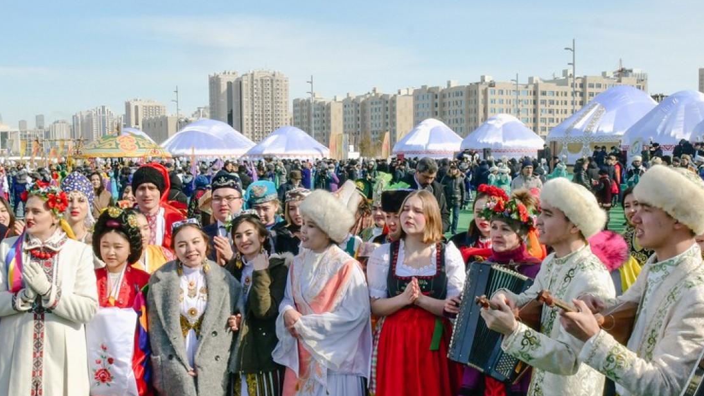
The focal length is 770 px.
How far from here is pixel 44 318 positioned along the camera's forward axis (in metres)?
3.84

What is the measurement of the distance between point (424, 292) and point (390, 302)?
0.61ft

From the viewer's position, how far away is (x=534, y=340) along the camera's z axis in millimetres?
2740

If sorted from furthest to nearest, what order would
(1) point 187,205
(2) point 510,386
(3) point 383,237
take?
(1) point 187,205
(3) point 383,237
(2) point 510,386

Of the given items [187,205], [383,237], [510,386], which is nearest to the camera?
[510,386]

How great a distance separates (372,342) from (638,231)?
5.83ft

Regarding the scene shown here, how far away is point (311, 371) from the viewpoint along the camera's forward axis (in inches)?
161

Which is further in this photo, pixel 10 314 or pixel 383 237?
pixel 383 237

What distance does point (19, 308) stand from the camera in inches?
148

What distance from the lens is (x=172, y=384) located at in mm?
3982

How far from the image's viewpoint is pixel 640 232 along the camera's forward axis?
2.72m

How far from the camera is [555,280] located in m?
3.22

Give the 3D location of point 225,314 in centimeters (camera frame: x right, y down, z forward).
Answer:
(-68, 62, 411)

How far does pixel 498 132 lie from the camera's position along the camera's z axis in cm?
3584

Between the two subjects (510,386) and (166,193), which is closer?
(510,386)

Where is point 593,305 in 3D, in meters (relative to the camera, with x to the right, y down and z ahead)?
(0.90, 0.40, 2.88)

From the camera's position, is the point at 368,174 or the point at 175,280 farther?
the point at 368,174

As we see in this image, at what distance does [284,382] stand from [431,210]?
49.1 inches

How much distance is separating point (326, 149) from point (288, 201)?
29.8 m

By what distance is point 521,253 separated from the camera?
3829mm

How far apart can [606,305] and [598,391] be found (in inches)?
20.2

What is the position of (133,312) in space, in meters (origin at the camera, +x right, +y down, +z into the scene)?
(-1.15, 0.60, 4.03)

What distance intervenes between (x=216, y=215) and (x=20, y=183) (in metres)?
14.1
